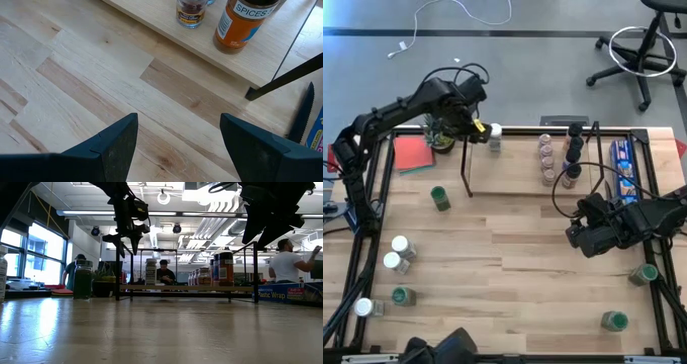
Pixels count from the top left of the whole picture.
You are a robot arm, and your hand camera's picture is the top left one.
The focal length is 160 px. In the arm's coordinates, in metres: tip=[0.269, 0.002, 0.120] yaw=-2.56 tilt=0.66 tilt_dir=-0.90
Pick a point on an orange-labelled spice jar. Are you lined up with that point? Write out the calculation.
Orange-labelled spice jar: pixel (244, 23)
Going straight down, the gripper lands at: (177, 131)
Offset right in the image: about 0.067 m
Offset up in the image: about 0.101 m
Image right, in the arm's axes = (cos(yaw), sin(yaw)) = (cos(-2.56), sin(-2.56)) = (-0.836, -0.549)
Image up, in the arm's axes = (-sin(yaw), cos(yaw)) = (0.549, -0.836)
Move = offset right * image right + offset up * image up = 0.067 * (-0.836, -0.549) + 0.101 * (0.549, -0.836) = (-0.001, -0.121) m
Goal = tip + move = (0.269, 0.002) + (-0.001, -0.121) = (0.268, -0.119) m
Distance to move = sqrt((-0.001)^2 + (-0.121)^2) = 0.121 m
Lined up (within 0.02 m)? 0.121 >= 0.02, so no
